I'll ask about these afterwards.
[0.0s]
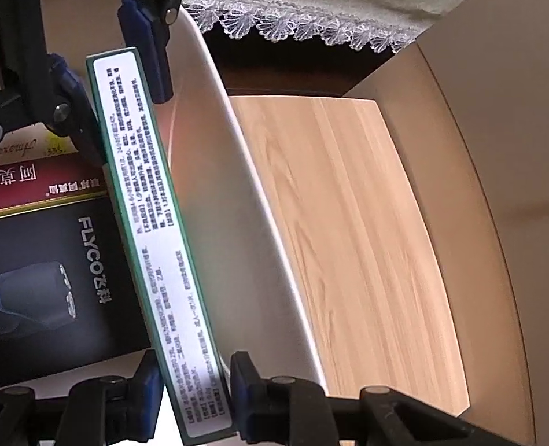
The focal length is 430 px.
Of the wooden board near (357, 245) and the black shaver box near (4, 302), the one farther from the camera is the wooden board.
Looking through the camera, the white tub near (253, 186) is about 0.164 m away.
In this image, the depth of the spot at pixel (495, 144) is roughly 0.325 m.
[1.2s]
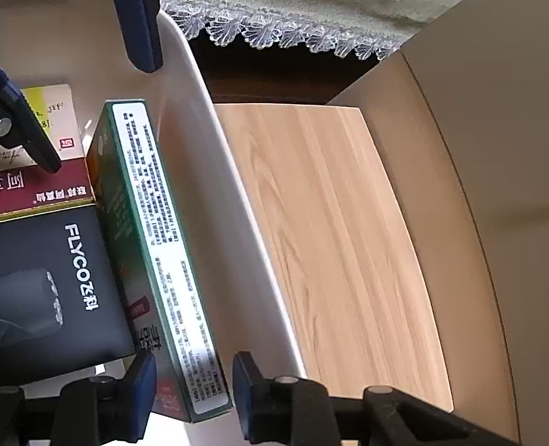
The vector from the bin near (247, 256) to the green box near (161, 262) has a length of 0.035 m.
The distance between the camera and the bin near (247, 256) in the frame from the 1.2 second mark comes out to 0.167 m.
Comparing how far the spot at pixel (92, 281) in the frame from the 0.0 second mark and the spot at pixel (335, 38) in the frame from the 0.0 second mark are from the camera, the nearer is the spot at pixel (92, 281) in the frame from the 0.0 second mark.
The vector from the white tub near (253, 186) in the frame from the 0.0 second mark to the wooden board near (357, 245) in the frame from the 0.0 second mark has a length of 0.196 m.
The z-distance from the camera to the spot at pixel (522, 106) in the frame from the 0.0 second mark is 0.298 m.
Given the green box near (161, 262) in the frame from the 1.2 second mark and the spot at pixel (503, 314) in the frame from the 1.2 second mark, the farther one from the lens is the spot at pixel (503, 314) in the frame from the 1.2 second mark.
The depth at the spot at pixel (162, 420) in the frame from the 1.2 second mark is 0.221 m.
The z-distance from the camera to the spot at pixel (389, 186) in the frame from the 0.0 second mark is 0.384 m.
